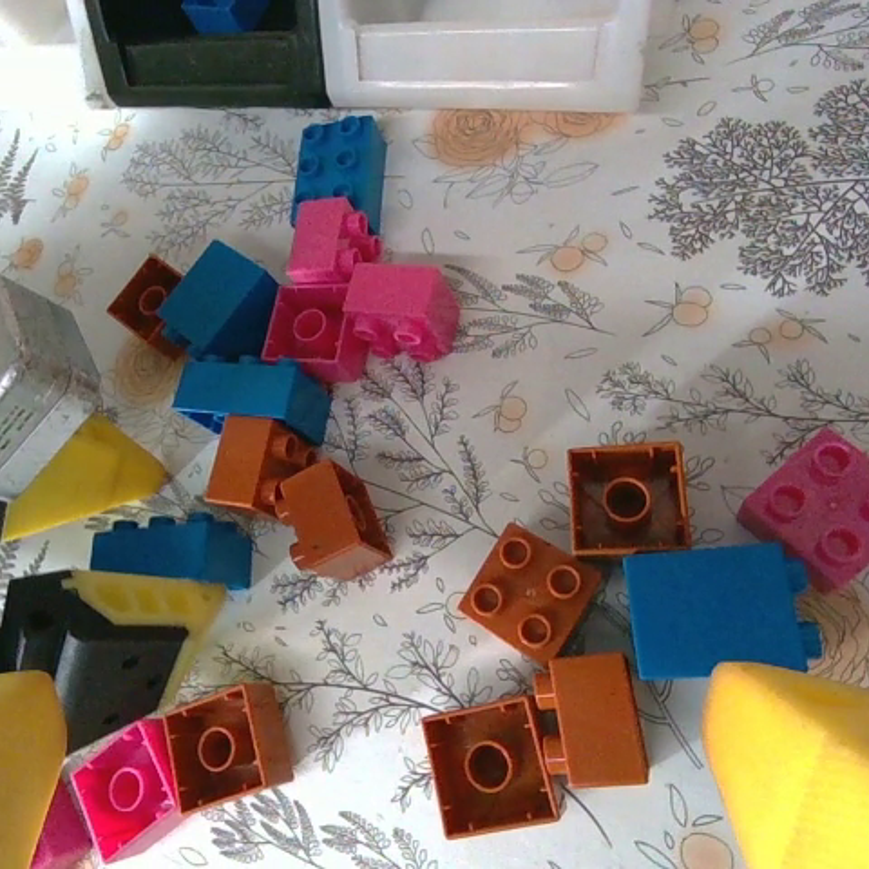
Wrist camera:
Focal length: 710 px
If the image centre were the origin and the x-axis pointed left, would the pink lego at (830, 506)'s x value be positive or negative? negative
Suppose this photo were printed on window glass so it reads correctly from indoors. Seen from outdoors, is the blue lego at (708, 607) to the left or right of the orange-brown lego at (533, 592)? left
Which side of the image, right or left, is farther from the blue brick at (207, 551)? right
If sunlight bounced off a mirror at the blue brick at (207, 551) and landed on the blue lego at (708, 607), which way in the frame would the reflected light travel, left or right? right
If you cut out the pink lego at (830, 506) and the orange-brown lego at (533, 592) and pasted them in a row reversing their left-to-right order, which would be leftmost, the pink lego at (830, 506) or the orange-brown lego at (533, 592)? the pink lego
